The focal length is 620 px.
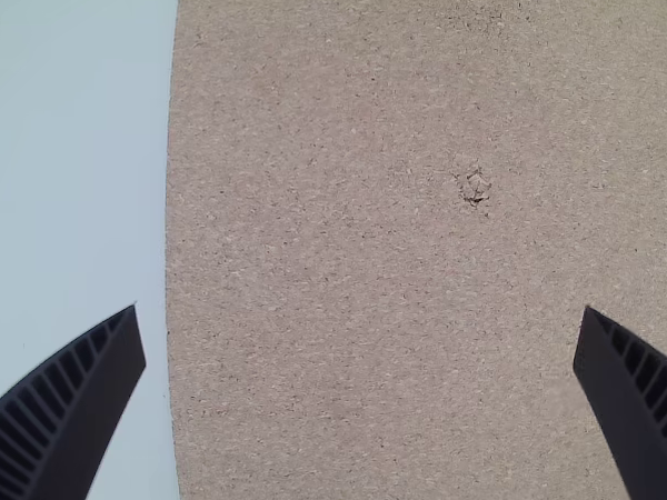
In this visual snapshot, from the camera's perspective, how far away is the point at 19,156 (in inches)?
9.68

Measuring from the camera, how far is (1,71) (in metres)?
0.248

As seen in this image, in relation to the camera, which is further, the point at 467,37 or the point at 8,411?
the point at 467,37

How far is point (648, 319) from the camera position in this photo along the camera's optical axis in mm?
223

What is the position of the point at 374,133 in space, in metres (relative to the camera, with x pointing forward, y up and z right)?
(0.232, 0.044, 0.015)

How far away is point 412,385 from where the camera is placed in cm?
23.0

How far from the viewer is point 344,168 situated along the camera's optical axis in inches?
9.15

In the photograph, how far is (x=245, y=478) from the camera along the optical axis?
0.765ft

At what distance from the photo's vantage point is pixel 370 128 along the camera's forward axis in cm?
23.2

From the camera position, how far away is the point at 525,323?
0.745 ft

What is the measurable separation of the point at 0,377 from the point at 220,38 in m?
0.186

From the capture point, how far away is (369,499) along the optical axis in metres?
0.230

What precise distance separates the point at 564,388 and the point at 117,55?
0.236 metres

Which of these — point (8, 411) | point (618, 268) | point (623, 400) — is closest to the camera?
point (8, 411)

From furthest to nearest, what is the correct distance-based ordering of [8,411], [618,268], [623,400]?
[618,268] > [623,400] > [8,411]

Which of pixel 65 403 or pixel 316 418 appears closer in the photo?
pixel 65 403

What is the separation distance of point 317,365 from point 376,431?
0.035 m

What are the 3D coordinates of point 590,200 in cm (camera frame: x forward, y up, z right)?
(22.6, 2.0, 10.2)

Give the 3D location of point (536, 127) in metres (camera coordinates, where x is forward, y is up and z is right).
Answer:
(0.227, 0.049, 0.080)

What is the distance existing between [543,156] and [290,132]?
99 millimetres

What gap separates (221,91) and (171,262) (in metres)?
0.071

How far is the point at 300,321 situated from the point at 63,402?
143 mm
